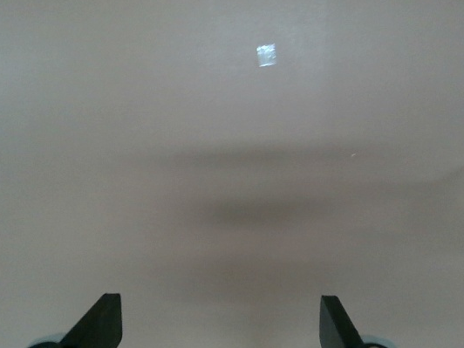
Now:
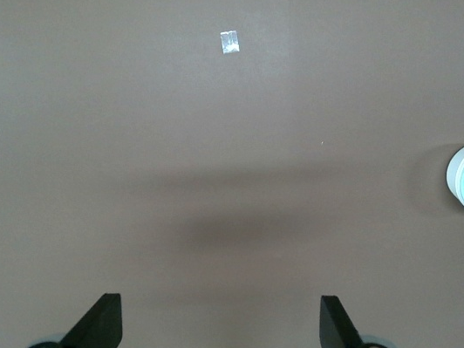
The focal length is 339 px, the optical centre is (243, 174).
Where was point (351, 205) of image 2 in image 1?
[378, 216]
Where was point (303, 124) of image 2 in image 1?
[334, 136]
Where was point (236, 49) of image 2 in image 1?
[273, 62]
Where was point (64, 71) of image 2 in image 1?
[108, 80]
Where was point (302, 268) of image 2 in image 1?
[327, 274]
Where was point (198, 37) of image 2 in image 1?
[235, 49]
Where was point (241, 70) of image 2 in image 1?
[276, 82]
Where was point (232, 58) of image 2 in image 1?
[268, 70]
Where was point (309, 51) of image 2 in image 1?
[344, 65]
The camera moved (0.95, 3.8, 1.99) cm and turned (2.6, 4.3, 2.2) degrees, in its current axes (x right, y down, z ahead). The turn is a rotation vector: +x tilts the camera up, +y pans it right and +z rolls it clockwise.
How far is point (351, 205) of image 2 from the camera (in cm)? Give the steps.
Match in image 1: (378, 216)
Lens distortion: small
With the camera's turn undone = (378, 216) rotated by (-2.6, -4.3, -2.2) degrees = (352, 226)
Shift in y = 226 - 205 = 21 px
Pixels from centre = 226 - 174 = 52 px
Depth = (focal length * move down - pixels from centre * move ahead) / shift = (339 * 3.8 - 52 * 1.99) / 21 = (1288.2 - 103.48) / 21 = 1184.72 / 21 = 56.4 cm
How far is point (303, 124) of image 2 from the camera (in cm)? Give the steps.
Match in image 1: (334, 136)
Lens distortion: small
With the camera's turn undone = (334, 136) rotated by (-2.6, -4.3, -2.2) degrees = (306, 149)
Shift in y = 149 - 124 = 25 px
Pixels from centre = 149 - 174 = -25 px
Depth = (focal length * move down - pixels from centre * move ahead) / shift = (339 * 3.8 - (-25) * 1.99) / 25 = (1288.2 - (-49.75)) / 25 = 1337.95 / 25 = 53.5 cm
